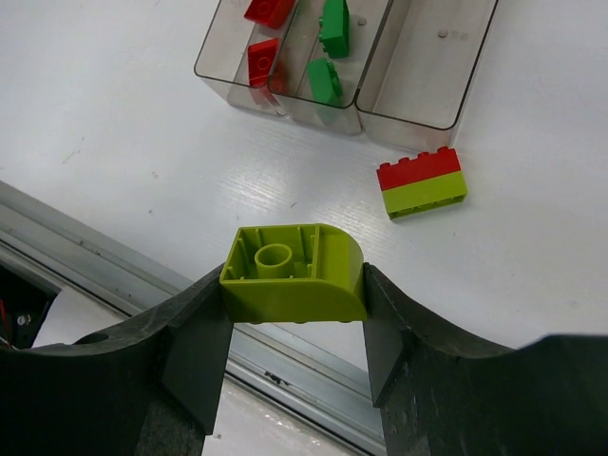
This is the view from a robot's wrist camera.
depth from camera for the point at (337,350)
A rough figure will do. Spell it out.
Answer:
Three hundred twenty-four millimetres.
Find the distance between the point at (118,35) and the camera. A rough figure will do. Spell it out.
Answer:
Four hundred fifty millimetres.
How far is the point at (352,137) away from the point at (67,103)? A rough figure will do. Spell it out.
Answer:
Three hundred sixty-two millimetres.
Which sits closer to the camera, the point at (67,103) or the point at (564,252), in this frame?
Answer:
The point at (564,252).
